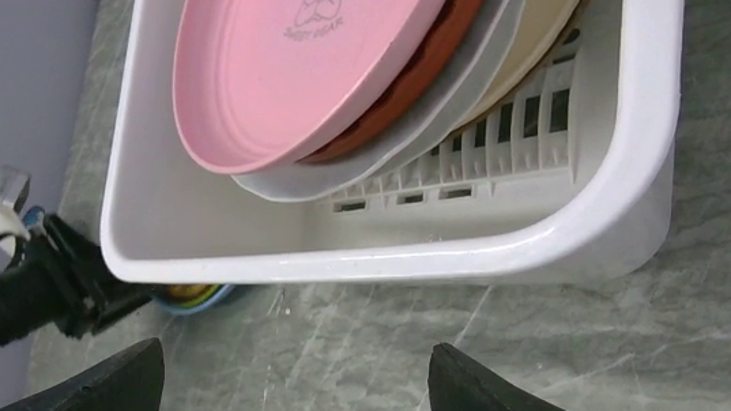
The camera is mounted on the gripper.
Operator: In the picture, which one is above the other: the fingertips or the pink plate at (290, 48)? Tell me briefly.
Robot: In the picture, the pink plate at (290, 48) is above the fingertips.
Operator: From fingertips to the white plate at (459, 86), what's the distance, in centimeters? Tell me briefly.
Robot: The white plate at (459, 86) is 12.6 cm away.
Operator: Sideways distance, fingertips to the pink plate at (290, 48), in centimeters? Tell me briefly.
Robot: Around 0.6 cm left.
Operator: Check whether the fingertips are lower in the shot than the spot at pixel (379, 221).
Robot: Yes.
